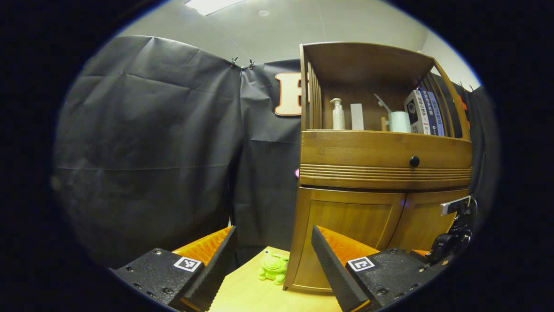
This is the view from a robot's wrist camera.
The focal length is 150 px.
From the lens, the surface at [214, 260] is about 7.4 centimeters away.
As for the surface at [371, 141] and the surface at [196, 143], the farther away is the surface at [196, 143].
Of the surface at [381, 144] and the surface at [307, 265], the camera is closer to the surface at [381, 144].
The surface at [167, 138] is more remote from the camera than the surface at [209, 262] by 33.4 centimeters.
